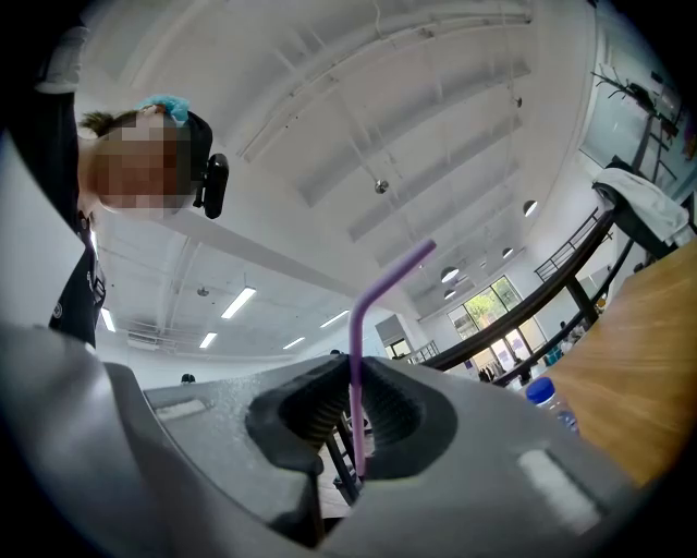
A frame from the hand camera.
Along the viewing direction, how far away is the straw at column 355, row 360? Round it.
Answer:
That's 0.1 meters.
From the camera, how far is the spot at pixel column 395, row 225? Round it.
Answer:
The depth is 3.8 meters.
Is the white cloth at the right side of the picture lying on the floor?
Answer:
No, it is draped over a dark object above the floor.
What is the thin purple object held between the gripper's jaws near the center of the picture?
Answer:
A bendy drinking straw
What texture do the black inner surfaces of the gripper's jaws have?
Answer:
They have a ridged texture.
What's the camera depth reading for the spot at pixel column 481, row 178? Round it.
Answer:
3.3 meters.
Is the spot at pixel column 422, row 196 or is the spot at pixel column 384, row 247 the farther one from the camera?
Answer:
That would be the spot at pixel column 384, row 247.
